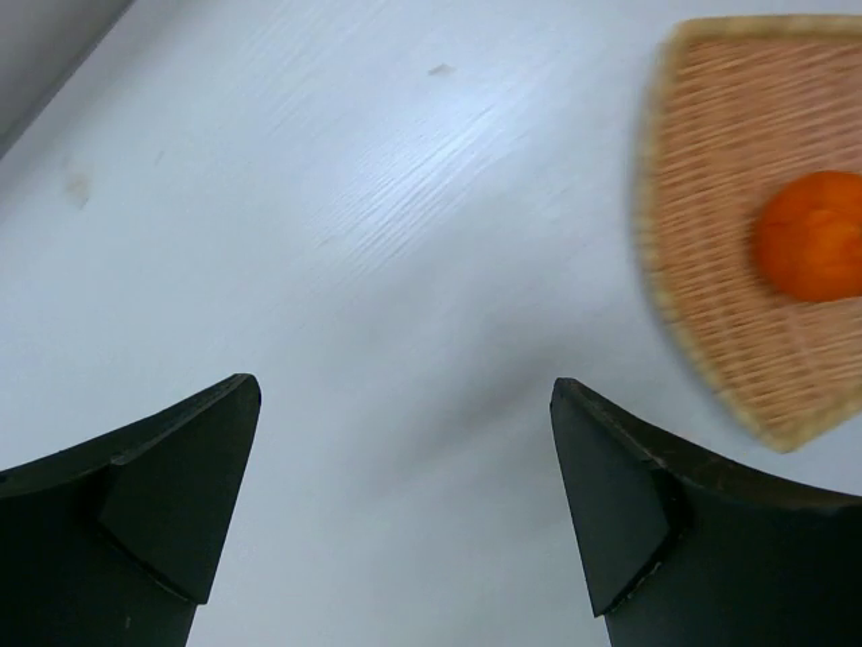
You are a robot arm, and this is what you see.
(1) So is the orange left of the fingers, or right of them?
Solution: right
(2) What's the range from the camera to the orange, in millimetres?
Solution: 242 millimetres
